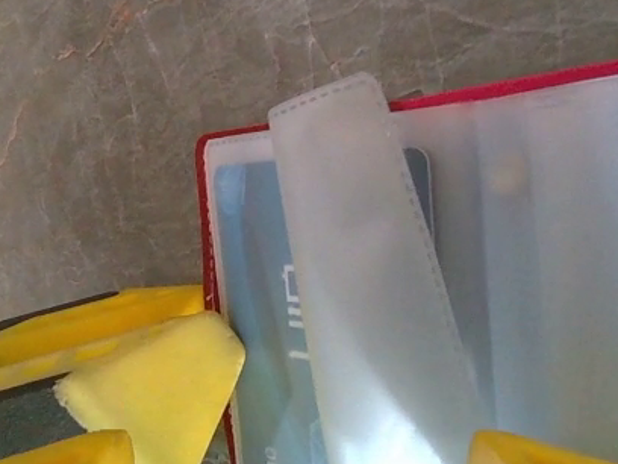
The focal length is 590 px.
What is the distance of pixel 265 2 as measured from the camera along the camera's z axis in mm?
137

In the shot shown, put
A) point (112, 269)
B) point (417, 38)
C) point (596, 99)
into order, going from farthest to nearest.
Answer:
point (112, 269) → point (417, 38) → point (596, 99)

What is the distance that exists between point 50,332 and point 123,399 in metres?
0.053

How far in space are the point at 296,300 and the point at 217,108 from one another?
60 mm

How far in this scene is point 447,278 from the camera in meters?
0.105

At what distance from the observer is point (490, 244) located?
0.098 m

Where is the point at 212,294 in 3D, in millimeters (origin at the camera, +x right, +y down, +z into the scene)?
(-24, 16, 146)

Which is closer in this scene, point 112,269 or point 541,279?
point 541,279

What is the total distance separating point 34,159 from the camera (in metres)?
0.247

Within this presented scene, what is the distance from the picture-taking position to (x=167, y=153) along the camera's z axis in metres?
0.174

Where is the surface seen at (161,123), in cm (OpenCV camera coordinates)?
(-4.4, -3.2, 17.4)

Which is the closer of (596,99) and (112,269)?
(596,99)

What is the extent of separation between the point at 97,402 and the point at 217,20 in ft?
0.314

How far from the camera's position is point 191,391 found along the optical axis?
4.80 inches

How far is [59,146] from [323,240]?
0.538 feet

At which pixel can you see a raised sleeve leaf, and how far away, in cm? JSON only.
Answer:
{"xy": [370, 334], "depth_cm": 10.0}

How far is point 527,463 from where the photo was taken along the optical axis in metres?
0.078

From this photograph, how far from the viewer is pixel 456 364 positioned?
99mm
